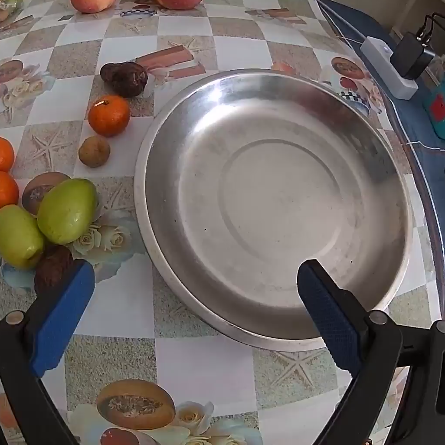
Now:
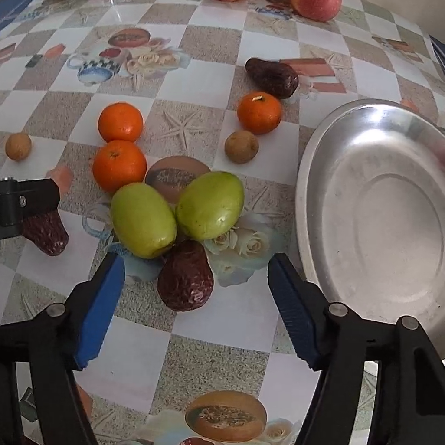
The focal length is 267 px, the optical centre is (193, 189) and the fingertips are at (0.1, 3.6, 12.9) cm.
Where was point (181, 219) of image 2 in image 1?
[41, 228]
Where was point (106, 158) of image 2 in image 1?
out of view
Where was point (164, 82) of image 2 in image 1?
[32, 108]
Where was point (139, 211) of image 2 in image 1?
[5, 230]
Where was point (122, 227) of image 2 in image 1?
out of view
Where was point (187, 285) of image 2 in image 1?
[50, 286]
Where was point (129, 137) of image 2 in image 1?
[2, 167]
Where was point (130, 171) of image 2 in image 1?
[2, 197]
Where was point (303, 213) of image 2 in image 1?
[143, 201]
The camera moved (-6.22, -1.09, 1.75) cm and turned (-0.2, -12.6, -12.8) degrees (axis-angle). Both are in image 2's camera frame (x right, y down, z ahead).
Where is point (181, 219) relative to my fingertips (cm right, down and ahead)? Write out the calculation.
Same point in image 1: (41, 228)
Lens distortion: too large to triangulate
Depth by eye ≈ 15.7 cm
Right of the camera = (x - centre x) · depth / focal length = (181 - 193) · 15.7 / 267 = -0.7 cm
Down from the camera = (y - centre y) · depth / focal length = (219 - 189) · 15.7 / 267 = 1.8 cm
Offset = (right, down, depth) - fingertips = (-0.7, 1.8, 15.7) - (0.1, 3.6, 12.9) = (-0.8, -1.8, 2.8) cm
Between the fingers? no
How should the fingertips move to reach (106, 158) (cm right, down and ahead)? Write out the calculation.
Same point in image 1: out of view, so can't triangulate
Depth by eye ≈ 17.2 cm
Right of the camera ≈ -5.8 cm
Down from the camera ≈ -2.0 cm
Offset = (right, down, depth) - fingertips = (-5.8, -2.0, 17.2) - (0.1, 3.6, 12.9) = (-5.9, -5.6, 4.3) cm
Between the fingers? no
